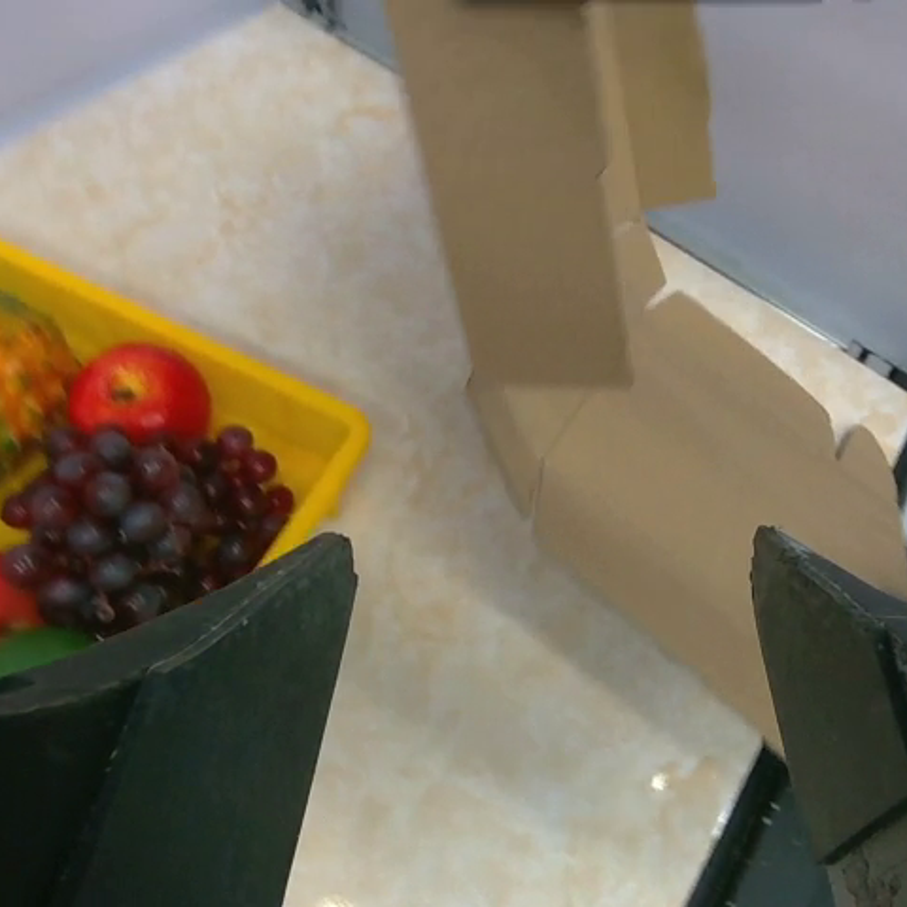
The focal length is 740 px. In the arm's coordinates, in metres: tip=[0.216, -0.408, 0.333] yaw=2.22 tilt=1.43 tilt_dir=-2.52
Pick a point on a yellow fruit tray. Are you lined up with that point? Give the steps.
Yellow fruit tray: at (318, 435)
Going straight down, the gripper lands at: (461, 781)
Gap right in the picture ≈ -0.103 m
Gap up in the picture ≈ 0.189 m
Picture right, in the arm's axes = (cos(yaw), sin(yaw)) = (cos(2.22), sin(2.22)) = (-0.605, 0.797)
Picture up, in the arm's axes = (-sin(yaw), cos(yaw)) = (-0.797, -0.605)
Move = gap right × picture right + gap up × picture up = -0.103 × (-0.605, 0.797) + 0.189 × (-0.797, -0.605) = (-0.088, -0.196) m
Goal = tip + move = (0.216, -0.408) + (-0.088, -0.196) = (0.128, -0.604) m
Distance to move = √((-0.088)² + (-0.196)²) = 0.215 m
Lined up (within 0.02 m)? 0.215 ≥ 0.02, so no
